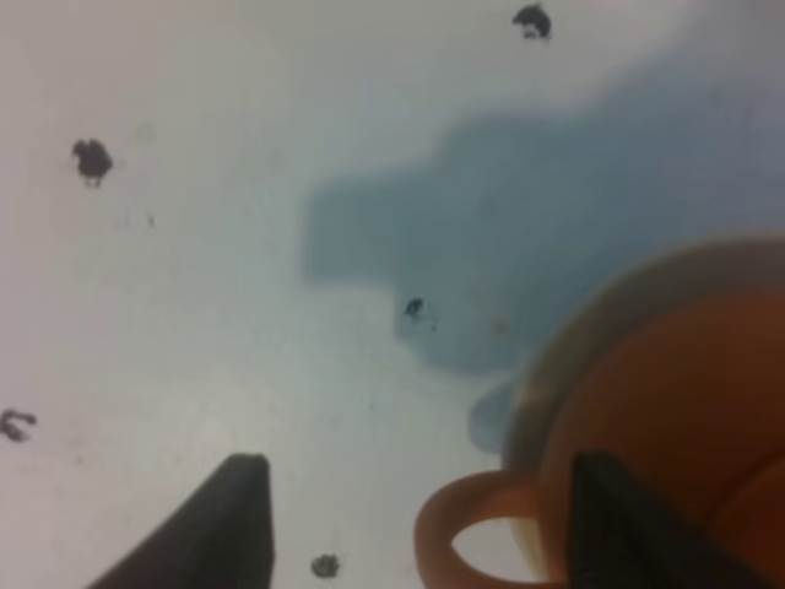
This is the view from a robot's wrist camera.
Centering the claw on the handle means moving it 0.7 inches right and 1.5 inches down.
Looking down the gripper's axis, the fingertips are behind the handle by 1.8 inches.
